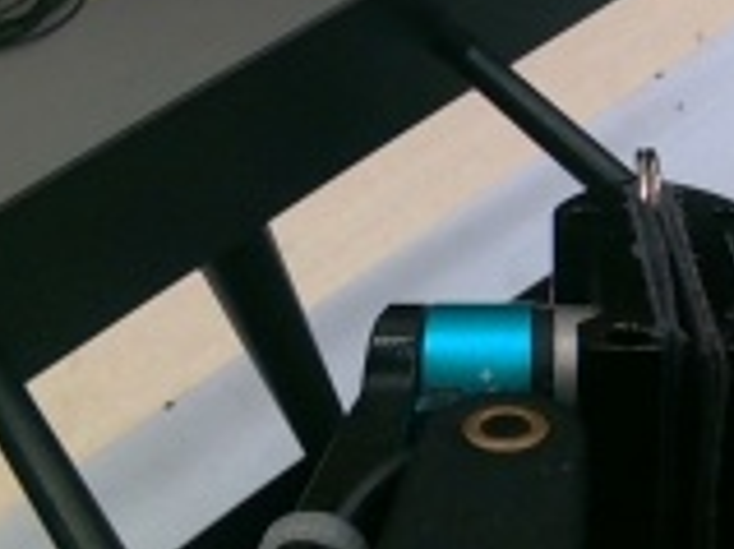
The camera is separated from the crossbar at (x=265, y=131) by 122 millimetres.
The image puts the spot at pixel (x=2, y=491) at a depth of 320 millimetres.
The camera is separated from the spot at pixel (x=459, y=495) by 65 millimetres.
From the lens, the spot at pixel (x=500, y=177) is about 337 millimetres away.
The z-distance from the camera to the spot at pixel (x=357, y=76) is 125 millimetres.
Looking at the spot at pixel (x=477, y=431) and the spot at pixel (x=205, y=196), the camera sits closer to the spot at pixel (x=477, y=431).
